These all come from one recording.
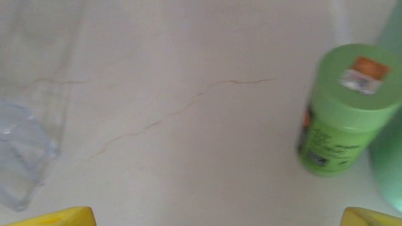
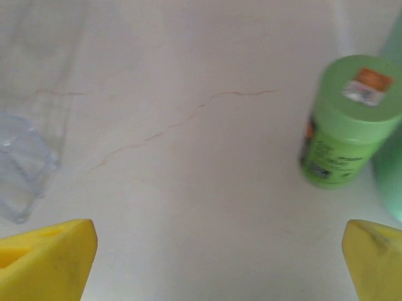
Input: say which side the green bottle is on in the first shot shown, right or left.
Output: right
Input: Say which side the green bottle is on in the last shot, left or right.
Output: right
